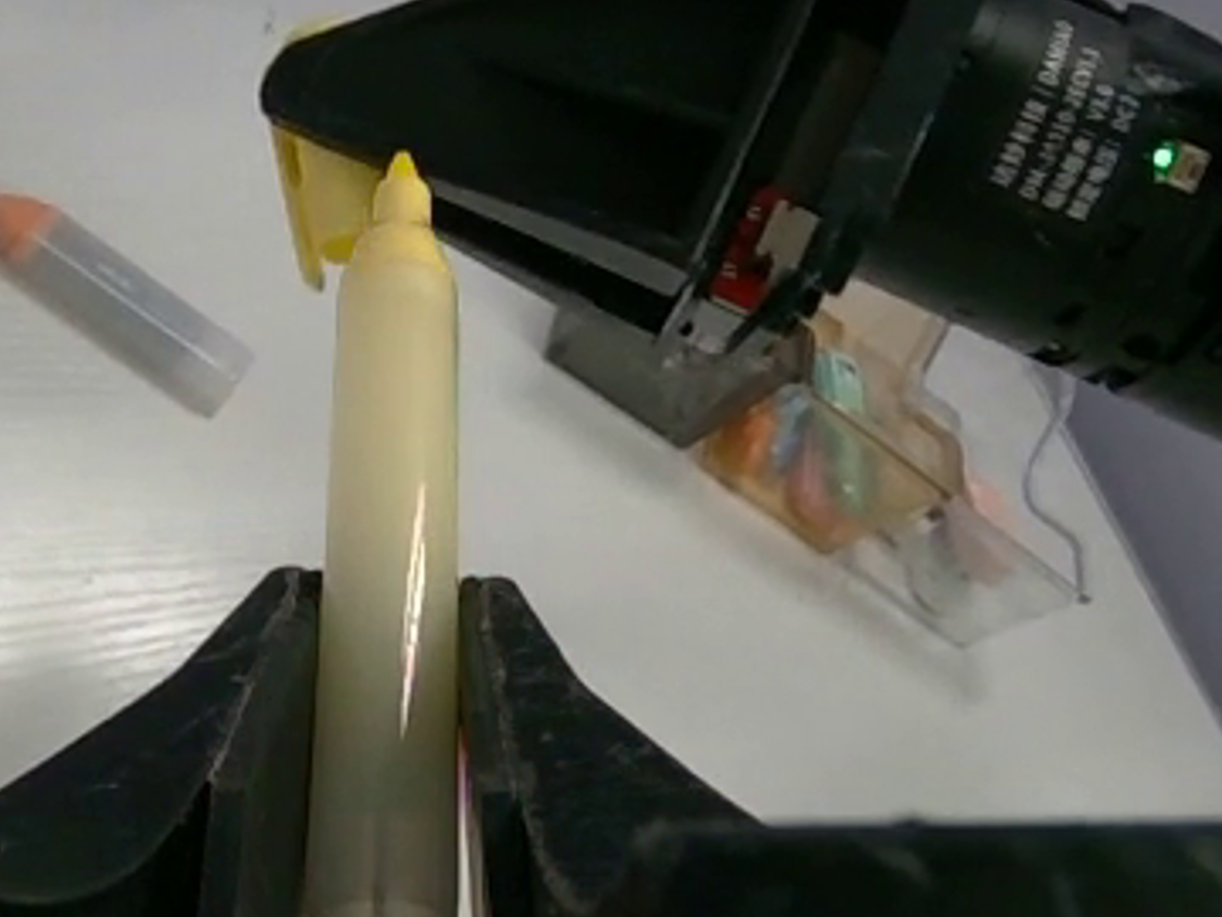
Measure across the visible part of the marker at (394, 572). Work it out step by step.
Real size ≈ 1.3 cm
Edges: (324, 571), (456, 573)
Size in the image = sqrt((456 - 324)^2 + (573 - 571)^2) = 132 px
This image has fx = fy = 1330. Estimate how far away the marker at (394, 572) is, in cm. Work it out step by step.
Depth = focal length * real size / size in the image = 1330 * 1.3 / 132 = 13.1 cm
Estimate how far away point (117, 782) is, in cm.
8.6
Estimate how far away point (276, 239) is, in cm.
46.4
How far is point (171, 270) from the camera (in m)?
0.431
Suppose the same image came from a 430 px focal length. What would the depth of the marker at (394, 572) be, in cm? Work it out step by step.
Depth = focal length * real size / size in the image = 430 * 1.3 / 132 = 4.2 cm
